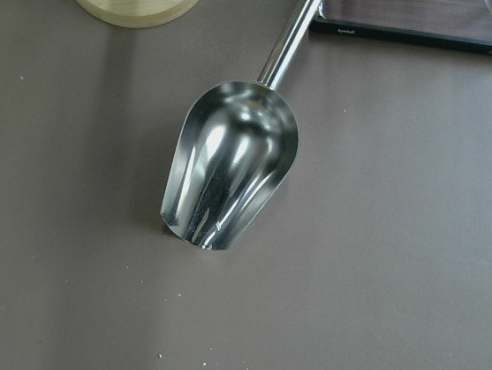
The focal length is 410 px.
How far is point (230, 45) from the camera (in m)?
0.385
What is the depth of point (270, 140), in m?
0.351
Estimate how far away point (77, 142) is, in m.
0.375
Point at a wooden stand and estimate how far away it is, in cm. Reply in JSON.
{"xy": [125, 10], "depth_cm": 37.3}
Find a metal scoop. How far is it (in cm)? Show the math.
Position in the image: (238, 142)
Endpoints: (198, 99), (297, 132)
Span in pixels = sqrt((297 - 198)^2 + (132 - 99)^2) = 104 px
Real span: about 8.6 cm
Distance = focal length * real span / span in pixels = 410 * 8.6 / 104 = 33.9 cm
